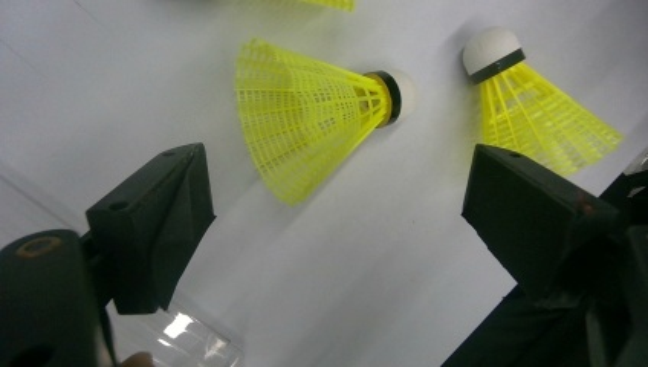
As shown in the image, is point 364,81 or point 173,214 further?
point 364,81

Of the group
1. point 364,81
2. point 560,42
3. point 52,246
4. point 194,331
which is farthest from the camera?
point 560,42

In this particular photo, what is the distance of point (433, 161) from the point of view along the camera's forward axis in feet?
0.63

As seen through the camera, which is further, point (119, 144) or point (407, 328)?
point (407, 328)

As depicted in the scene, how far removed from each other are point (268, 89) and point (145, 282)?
99 mm

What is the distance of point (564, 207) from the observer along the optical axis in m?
0.07

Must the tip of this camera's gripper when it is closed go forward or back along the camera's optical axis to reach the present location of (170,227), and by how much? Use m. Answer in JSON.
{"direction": "back", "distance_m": 0.027}

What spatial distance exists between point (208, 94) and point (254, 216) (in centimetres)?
6.3

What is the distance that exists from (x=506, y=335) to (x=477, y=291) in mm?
103

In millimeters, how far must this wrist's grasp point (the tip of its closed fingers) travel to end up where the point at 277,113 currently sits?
54

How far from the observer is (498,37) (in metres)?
0.16

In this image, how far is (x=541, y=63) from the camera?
20.0 cm

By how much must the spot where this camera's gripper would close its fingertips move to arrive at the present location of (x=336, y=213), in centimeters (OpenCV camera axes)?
(0.2, 2.1, 7.4)

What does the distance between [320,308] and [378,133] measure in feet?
0.34

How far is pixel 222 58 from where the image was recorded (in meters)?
0.15

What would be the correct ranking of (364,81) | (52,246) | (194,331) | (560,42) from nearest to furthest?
(52,246), (364,81), (194,331), (560,42)

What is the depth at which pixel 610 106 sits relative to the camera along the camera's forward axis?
22.4 cm

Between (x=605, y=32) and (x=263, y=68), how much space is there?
22.0 cm

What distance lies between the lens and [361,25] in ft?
0.54

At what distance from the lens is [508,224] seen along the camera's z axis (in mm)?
86

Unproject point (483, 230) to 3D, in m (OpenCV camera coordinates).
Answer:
(0.047, 0.014, 0.097)

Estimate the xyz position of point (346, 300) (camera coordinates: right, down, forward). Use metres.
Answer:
(0.013, 0.069, 0.195)

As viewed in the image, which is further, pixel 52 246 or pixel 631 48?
pixel 631 48

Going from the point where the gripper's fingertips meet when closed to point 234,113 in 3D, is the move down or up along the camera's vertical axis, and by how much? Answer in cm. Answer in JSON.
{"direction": "up", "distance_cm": 2.8}

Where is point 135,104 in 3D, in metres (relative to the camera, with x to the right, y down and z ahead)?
(-0.082, -0.034, 0.143)

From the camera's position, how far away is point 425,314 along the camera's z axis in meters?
0.21

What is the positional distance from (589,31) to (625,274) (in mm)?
214
